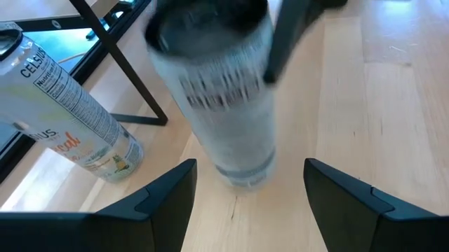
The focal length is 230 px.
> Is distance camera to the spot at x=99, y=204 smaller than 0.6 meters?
Yes
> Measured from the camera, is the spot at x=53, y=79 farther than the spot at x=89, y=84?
No
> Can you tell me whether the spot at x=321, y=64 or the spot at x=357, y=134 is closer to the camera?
The spot at x=357, y=134
